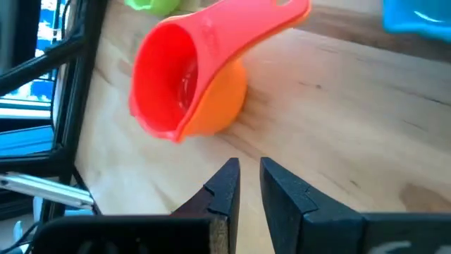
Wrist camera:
- What's the forward offset of the orange cup located at <225, 106> from the fingertips along the tool axis? Measure in inches. Use a full sentence.
- The orange cup located at <225, 106> lies ahead of the gripper tips, along the gripper axis, by 2.3 inches.
- What's the forward offset of the red cup located at <176, 77> from the fingertips along the tool axis? Measure in inches. Use a full sentence.
- The red cup located at <176, 77> lies ahead of the gripper tips, along the gripper axis, by 4.0 inches.
- side-to-side offset of the red cup located at <176, 77> from fingertips
Measure in inches. Use a full sentence.
- The lateral offset of the red cup located at <176, 77> from the gripper fingertips is 2.2 inches left.
- Horizontal alignment with the orange cup located at <225, 106> requires moving which way, left or right? Use a full sentence.
- With respect to the fingers, the orange cup located at <225, 106> is located on the left.
- up or down in the picture so the gripper points at the orange cup located at <225, 106>
Use a full sentence.
- In the camera picture, the vertical way to aim at the orange cup located at <225, 106> is up.
